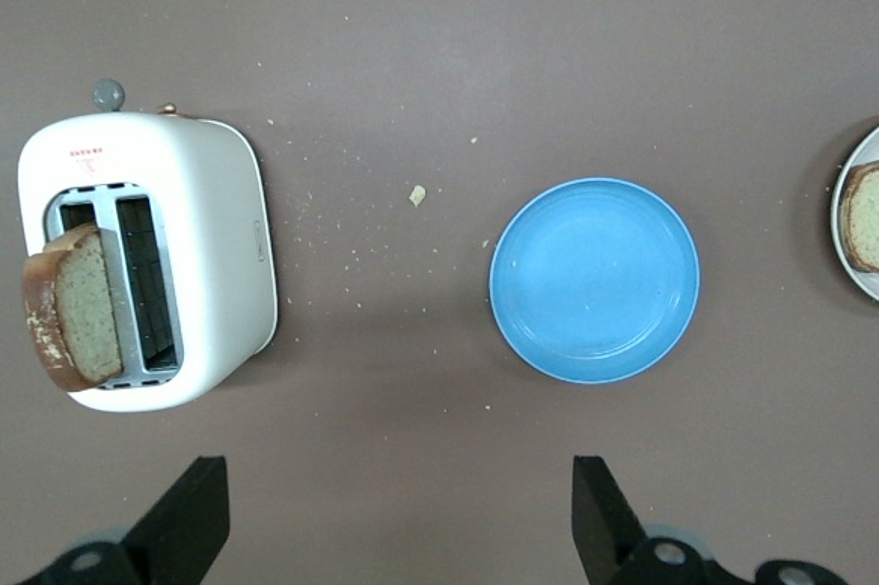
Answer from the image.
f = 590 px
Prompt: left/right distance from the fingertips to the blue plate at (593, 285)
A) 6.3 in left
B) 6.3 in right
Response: B) 6.3 in right

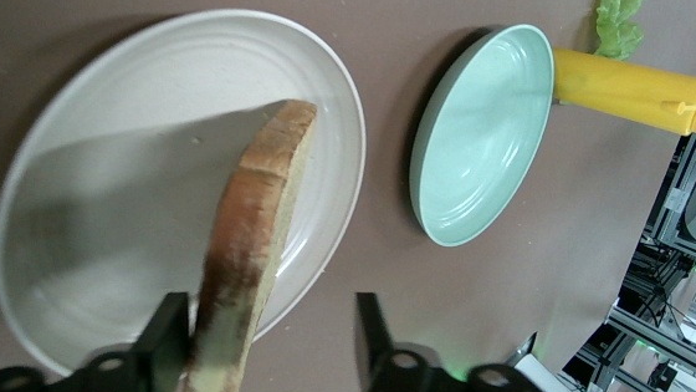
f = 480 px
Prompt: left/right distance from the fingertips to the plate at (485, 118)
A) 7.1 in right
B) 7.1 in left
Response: A) 7.1 in right

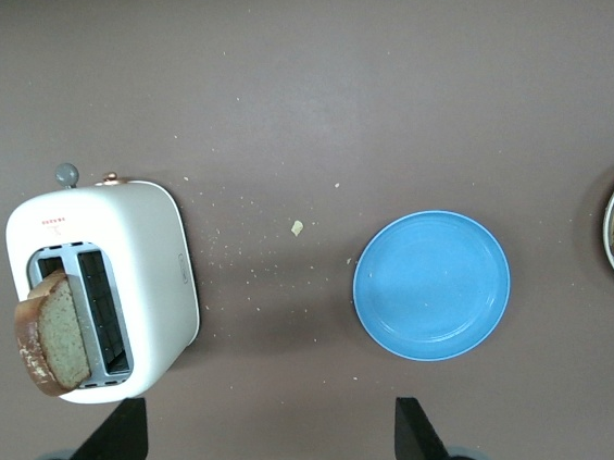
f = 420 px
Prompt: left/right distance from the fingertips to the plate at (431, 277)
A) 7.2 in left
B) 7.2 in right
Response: B) 7.2 in right

